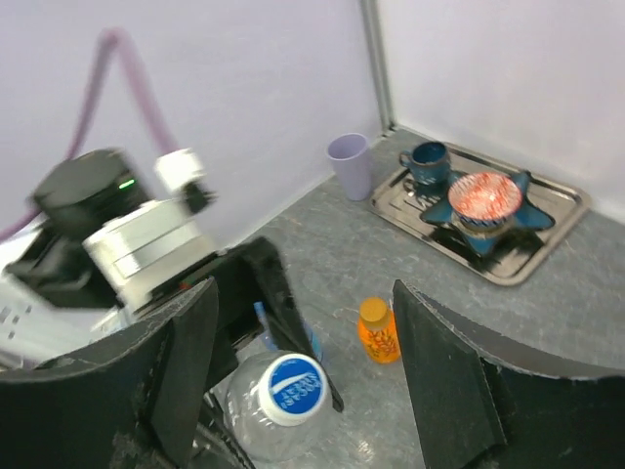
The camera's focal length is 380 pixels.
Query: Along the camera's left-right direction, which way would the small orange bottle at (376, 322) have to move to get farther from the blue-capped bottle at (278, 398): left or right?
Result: right
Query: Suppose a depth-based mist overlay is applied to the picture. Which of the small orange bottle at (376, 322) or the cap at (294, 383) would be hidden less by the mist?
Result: the cap
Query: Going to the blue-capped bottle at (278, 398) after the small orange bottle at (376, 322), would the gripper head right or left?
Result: left
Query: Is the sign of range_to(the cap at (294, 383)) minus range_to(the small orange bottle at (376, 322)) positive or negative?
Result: negative
